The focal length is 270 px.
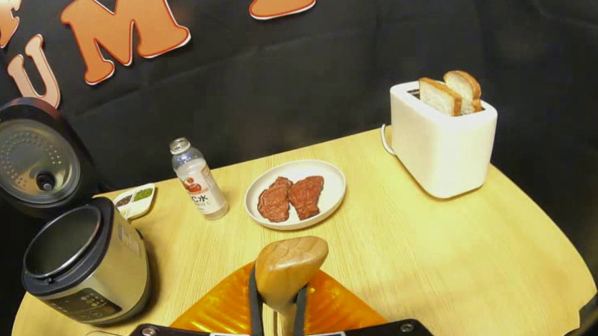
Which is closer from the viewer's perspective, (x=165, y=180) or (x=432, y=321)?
(x=432, y=321)

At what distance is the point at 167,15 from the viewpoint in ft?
1.533

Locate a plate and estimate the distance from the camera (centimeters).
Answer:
(332, 184), 51.0 centimeters

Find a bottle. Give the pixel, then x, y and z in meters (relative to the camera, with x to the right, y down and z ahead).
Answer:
(198,179), at (-0.185, 0.025, 0.458)

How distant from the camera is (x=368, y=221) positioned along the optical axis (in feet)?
1.355

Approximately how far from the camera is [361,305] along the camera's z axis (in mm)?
98

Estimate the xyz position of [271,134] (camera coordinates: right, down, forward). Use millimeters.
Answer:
(-74, -102, 701)

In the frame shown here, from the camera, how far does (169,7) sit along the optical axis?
45.6 cm

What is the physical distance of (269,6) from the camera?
19.37 inches

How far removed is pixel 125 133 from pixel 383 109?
2.486 ft

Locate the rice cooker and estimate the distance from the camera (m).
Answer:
[88,264], 0.226 m

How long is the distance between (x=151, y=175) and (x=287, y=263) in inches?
31.27

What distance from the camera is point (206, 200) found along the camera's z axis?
0.483 m

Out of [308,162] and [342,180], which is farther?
[308,162]

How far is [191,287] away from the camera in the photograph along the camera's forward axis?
351 mm

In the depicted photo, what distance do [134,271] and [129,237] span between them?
0.242 ft

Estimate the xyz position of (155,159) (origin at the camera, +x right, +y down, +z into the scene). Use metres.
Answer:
(-0.439, -0.024, 0.711)

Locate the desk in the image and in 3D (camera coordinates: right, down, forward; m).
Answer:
(444, 256), at (0.207, 0.145, 0.308)

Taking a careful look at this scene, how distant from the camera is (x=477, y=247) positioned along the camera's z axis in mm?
297

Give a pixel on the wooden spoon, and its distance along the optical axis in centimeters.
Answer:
(287,267), 10.8 centimeters

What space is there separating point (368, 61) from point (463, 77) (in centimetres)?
31.7

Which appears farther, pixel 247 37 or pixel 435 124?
pixel 247 37

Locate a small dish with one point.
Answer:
(136, 201)
